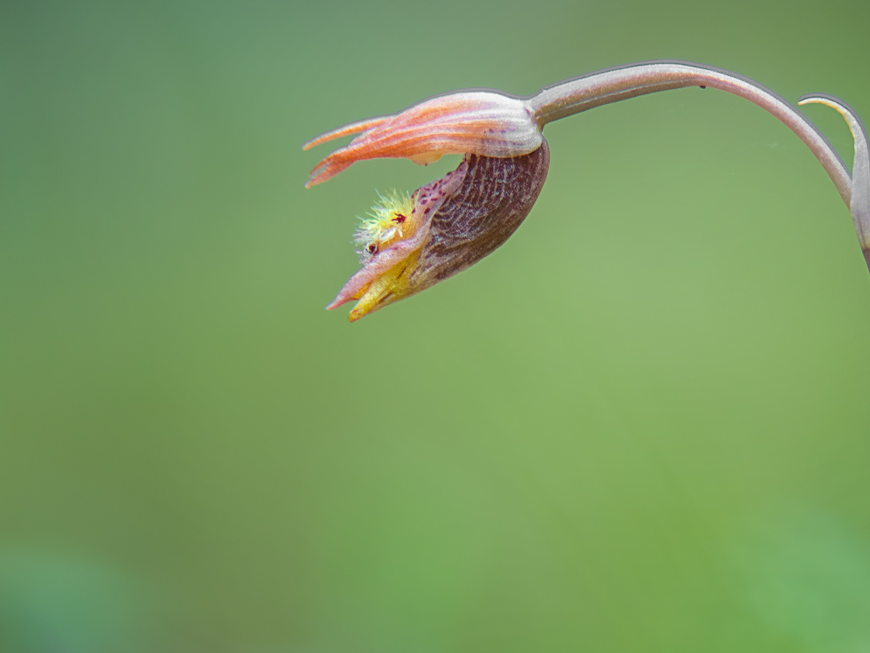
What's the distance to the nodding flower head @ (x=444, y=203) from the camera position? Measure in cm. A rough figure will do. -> Its depth is about 8cm.
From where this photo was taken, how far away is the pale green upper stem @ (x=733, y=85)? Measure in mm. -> 73mm.
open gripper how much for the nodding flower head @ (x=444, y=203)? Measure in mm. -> That'd be about 16mm.
